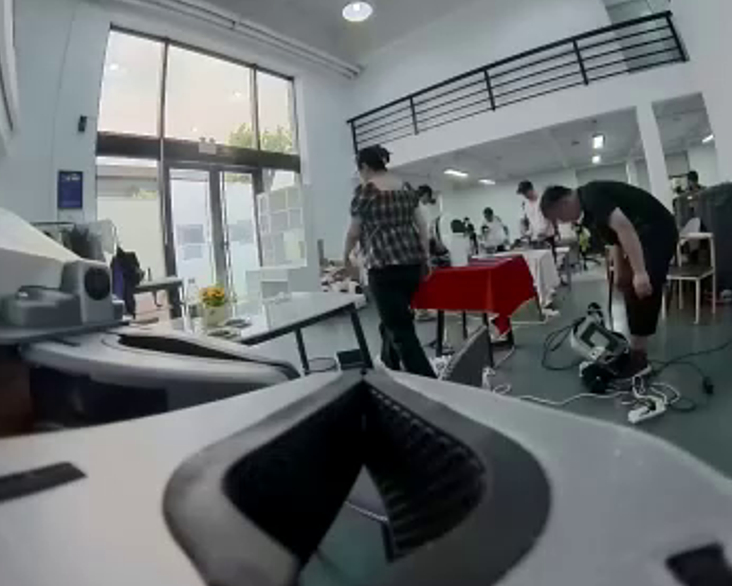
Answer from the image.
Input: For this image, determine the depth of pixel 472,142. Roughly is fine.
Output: Looks like 480 centimeters.
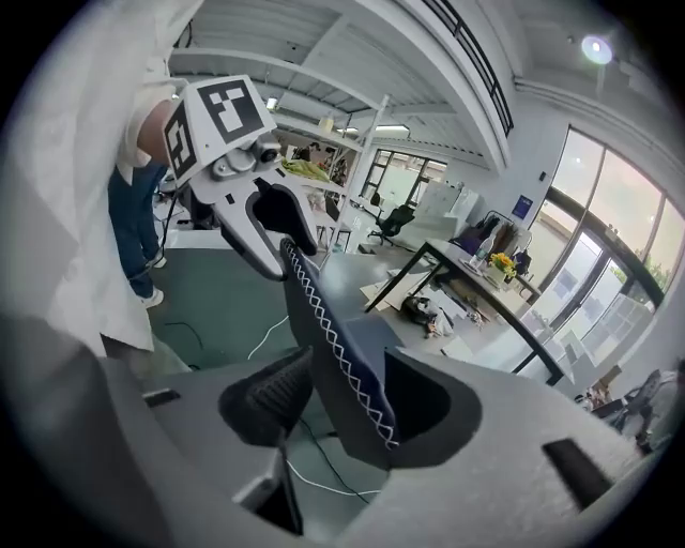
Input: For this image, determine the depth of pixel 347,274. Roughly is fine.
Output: Looks like 169 centimeters.
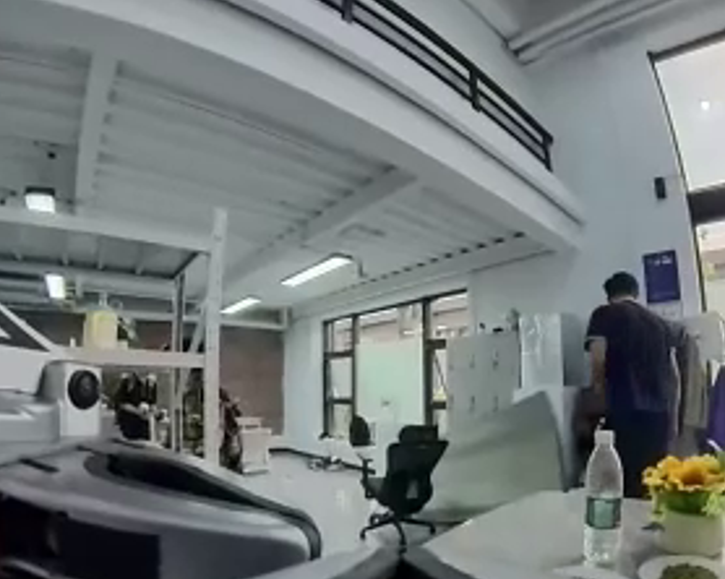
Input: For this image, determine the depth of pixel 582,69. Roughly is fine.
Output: Looks like 378 centimeters.
